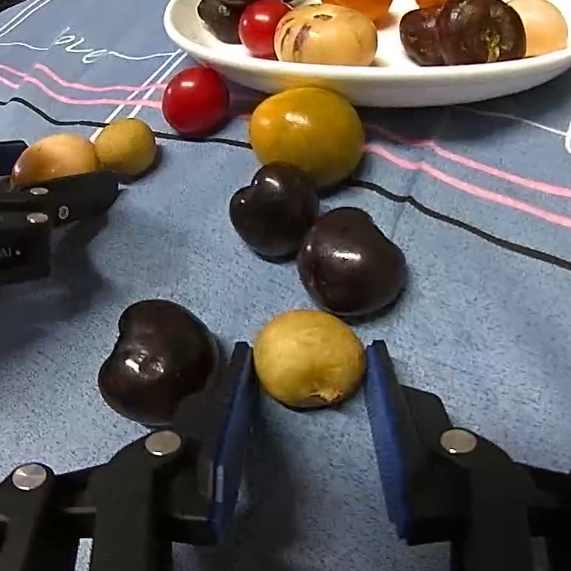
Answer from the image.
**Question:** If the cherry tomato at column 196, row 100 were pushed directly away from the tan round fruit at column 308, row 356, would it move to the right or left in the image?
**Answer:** Left.

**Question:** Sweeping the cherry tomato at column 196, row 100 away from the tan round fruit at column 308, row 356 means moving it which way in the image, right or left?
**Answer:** Left.

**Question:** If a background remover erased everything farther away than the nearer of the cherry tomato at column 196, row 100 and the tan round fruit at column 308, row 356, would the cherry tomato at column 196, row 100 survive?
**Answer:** No.

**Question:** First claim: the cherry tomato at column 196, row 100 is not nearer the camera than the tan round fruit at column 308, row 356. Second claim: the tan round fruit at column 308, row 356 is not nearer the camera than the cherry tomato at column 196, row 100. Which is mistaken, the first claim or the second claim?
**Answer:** The second claim.

